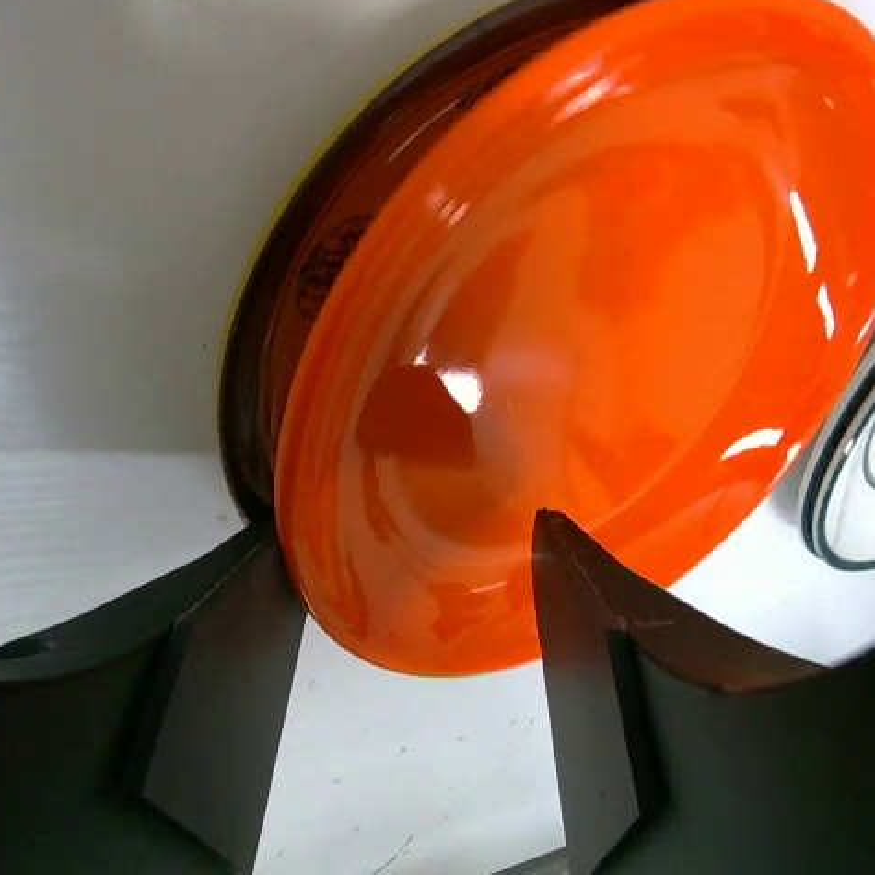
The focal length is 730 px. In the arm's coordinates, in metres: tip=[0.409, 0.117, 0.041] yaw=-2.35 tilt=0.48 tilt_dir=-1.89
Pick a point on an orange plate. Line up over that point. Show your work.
Orange plate: at (605, 312)
Spot straight below the gripper: (405, 500)
Gap right in the image ≈ 0.050 m
Gap up in the image ≈ 0.031 m
Image right, in the arm's axes = (cos(yaw), sin(yaw)) = (cos(-2.35), sin(-2.35)) = (-0.703, -0.711)
Image up, in the arm's axes = (-sin(yaw), cos(yaw)) = (0.711, -0.703)
Move = gap right * image right + gap up * image up = 0.050 * (-0.703, -0.711) + 0.031 * (0.711, -0.703) = (-0.013, -0.057) m
New position = tip + move = (0.409, 0.117) + (-0.013, -0.057) = (0.396, 0.060) m
Length of the move = sqrt((-0.013)^2 + (-0.057)^2) = 0.058 m
Lined up already (within 0.02 m)? 0.058 >= 0.02, so no
